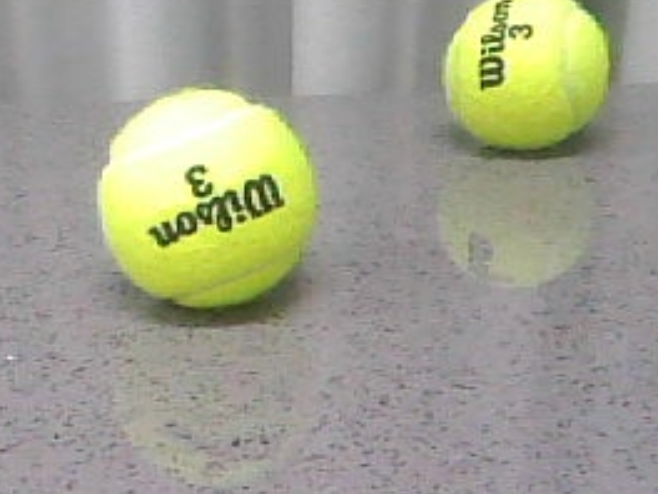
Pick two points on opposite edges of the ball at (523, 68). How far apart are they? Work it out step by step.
Physical size ≈ 6.7 cm
Endpoints: (444, 68), (609, 68)
Apparent size = 609 - 444 = 165 px
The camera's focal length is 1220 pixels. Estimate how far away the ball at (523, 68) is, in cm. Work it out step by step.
Depth = focal length · physical size / apparent size = 1220 · 6.7 / 165 = 49.5 cm
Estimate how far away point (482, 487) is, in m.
0.288
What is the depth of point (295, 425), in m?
0.320
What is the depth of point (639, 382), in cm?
33.4
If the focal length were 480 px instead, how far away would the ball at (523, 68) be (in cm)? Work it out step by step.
Depth = focal length · physical size / apparent size = 480 · 6.7 / 165 = 19.5 cm
